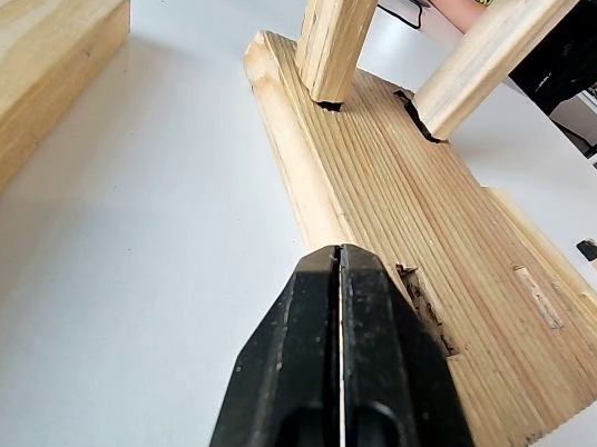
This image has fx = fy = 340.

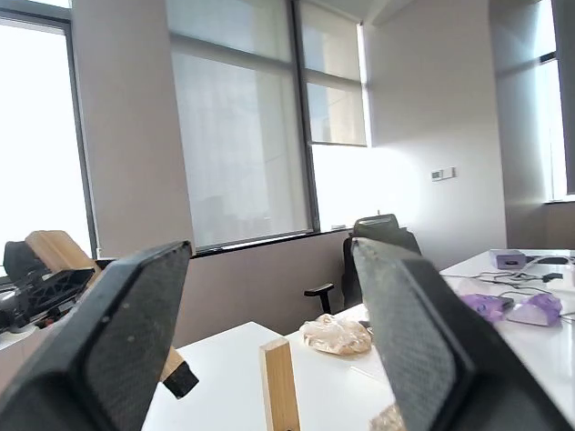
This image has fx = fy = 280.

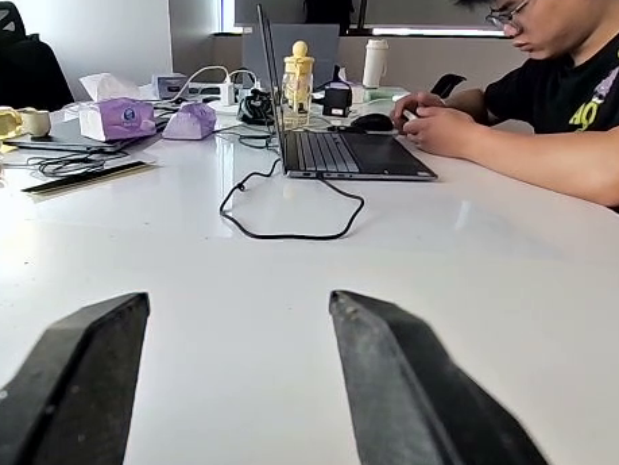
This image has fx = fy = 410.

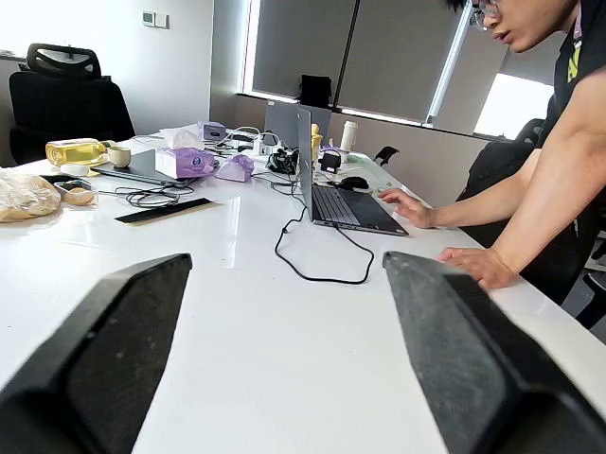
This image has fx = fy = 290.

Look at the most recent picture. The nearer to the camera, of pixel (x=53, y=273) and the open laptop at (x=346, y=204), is pixel (x=53, y=273).
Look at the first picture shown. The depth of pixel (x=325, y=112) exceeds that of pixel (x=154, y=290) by 0.071 m.
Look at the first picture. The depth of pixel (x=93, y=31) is 0.143 m.
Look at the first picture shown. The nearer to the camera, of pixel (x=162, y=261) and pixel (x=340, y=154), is pixel (x=162, y=261).
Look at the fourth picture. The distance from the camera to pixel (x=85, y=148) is 0.719 m.
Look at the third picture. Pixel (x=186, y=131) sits 0.871 m from the camera.
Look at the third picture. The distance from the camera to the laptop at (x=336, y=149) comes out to 0.817 m.
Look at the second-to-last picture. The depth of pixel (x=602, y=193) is 0.628 m.
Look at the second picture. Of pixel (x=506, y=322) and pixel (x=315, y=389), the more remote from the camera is pixel (x=506, y=322).
